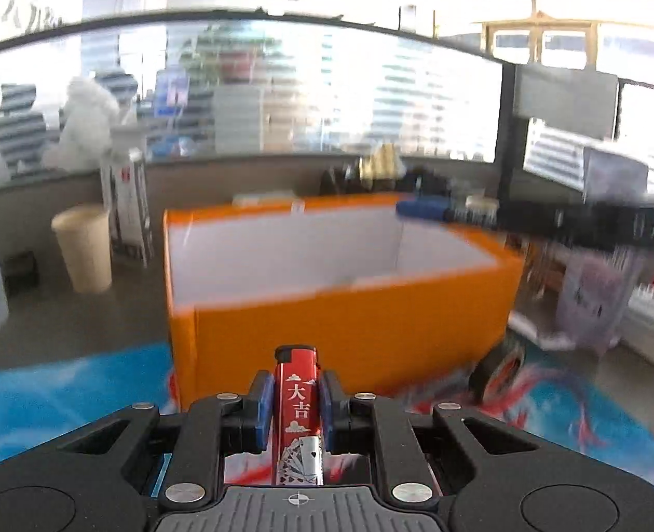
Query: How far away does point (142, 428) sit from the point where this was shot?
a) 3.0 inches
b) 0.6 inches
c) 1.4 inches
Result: a) 3.0 inches
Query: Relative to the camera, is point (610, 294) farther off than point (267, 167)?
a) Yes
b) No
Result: b) No
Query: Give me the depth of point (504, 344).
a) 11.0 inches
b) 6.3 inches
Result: a) 11.0 inches
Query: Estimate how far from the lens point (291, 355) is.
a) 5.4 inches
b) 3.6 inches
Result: a) 5.4 inches
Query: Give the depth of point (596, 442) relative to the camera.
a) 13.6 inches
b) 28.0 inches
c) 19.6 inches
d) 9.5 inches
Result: d) 9.5 inches
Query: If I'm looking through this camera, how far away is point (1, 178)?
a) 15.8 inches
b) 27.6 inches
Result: a) 15.8 inches
